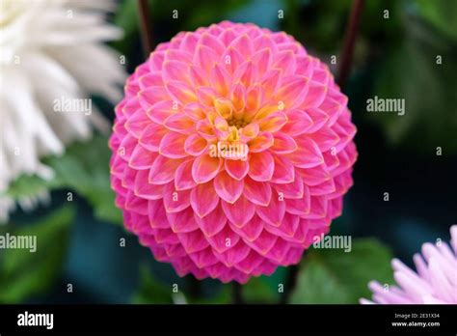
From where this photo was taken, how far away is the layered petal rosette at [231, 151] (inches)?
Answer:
Approximately 15.2 inches
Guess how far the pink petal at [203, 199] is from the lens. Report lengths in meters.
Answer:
Approximately 0.383 meters
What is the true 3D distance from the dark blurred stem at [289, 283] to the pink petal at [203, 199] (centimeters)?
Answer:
Approximately 10.4 centimeters
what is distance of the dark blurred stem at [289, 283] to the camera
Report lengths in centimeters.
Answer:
Approximately 47.1 centimeters
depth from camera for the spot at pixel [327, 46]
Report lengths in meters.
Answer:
Approximately 0.553 meters
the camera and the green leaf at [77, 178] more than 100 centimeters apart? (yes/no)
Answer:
No
